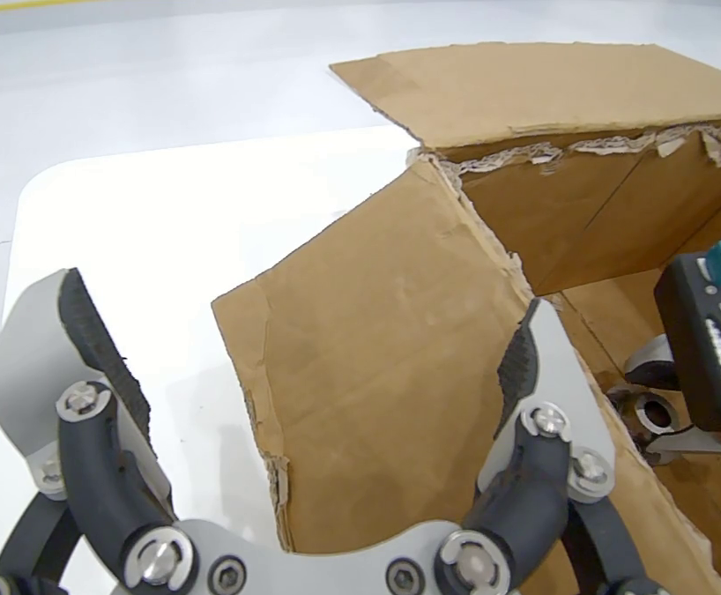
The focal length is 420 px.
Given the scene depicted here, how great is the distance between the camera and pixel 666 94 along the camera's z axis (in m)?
0.257

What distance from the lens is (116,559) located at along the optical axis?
0.197 ft

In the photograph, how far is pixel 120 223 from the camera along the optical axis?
32.4cm

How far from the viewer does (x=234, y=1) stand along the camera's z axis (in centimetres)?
205.3

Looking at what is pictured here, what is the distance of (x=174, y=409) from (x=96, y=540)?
0.677ft

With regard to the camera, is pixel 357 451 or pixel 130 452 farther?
pixel 357 451

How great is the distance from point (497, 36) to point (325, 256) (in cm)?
261.8

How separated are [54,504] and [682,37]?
382.3 centimetres

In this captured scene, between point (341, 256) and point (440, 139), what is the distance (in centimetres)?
7.3

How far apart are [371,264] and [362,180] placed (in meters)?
0.279

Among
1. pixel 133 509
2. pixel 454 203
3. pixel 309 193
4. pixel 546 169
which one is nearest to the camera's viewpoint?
pixel 133 509

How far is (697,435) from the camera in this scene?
0.259 m

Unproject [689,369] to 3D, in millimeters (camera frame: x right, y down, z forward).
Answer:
(133, 29, 180)

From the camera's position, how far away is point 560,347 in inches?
4.26

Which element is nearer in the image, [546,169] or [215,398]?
[546,169]

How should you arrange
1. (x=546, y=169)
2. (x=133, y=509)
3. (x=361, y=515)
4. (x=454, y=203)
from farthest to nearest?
(x=546, y=169), (x=454, y=203), (x=361, y=515), (x=133, y=509)

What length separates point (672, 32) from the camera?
2.753 metres

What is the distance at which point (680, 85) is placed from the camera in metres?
0.272

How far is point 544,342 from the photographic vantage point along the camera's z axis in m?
0.108

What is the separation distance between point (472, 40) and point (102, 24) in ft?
5.964

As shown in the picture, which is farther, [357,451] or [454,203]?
[454,203]

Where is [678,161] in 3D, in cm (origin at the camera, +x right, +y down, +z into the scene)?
(19.0, -8.1, 26.2)

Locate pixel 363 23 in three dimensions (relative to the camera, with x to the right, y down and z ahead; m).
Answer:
(0.021, -1.410, 2.116)
